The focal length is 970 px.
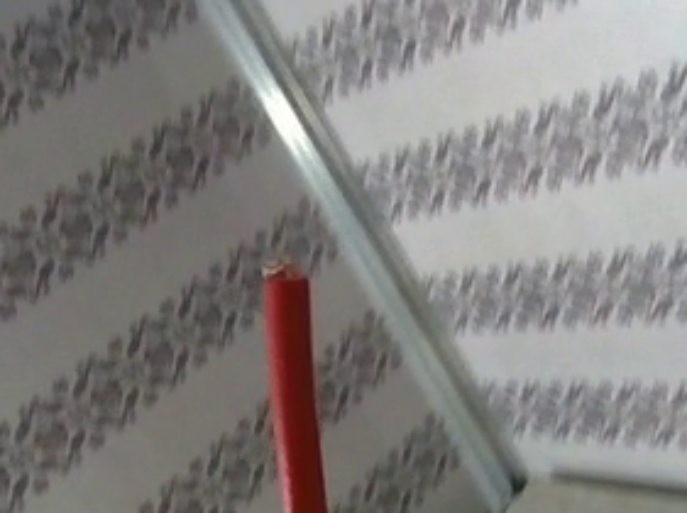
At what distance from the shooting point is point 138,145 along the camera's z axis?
857 millimetres

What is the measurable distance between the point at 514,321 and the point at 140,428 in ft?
1.182

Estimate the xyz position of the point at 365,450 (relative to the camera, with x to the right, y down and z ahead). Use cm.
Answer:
(2.2, 19.6, 97.2)

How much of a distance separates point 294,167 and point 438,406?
0.983 ft

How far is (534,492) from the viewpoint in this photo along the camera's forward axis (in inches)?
38.58

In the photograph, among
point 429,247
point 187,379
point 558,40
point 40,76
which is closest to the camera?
point 558,40

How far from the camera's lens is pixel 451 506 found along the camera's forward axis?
1.029 metres

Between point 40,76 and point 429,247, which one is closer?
point 40,76

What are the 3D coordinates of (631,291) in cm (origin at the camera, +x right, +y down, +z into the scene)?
(23.4, 2.9, 79.3)

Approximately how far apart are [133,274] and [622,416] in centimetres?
46.1

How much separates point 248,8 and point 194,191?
18.1 centimetres

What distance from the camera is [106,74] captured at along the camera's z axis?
2.771ft

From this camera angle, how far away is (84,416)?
809 millimetres

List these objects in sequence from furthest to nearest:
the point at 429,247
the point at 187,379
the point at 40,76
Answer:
the point at 429,247 > the point at 187,379 > the point at 40,76

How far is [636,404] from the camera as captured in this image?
86.3 centimetres

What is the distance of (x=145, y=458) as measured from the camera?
83.8 centimetres

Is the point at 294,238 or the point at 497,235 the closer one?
the point at 497,235

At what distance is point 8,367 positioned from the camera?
0.776 m

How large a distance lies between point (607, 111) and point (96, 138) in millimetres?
426

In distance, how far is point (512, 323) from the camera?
922mm

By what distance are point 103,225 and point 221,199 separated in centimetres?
11.9

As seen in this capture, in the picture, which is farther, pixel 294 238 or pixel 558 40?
pixel 294 238

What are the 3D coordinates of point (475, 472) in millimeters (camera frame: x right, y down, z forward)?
(143, 236, 1052)
